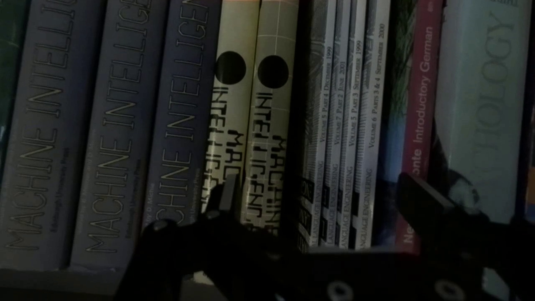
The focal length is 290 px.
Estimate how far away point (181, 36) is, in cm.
19.8
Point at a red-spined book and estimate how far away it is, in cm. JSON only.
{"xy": [422, 84], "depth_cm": 16.3}
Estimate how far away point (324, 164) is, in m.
0.18
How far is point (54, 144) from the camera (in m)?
0.18
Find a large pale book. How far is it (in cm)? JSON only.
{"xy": [485, 25], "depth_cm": 15.5}
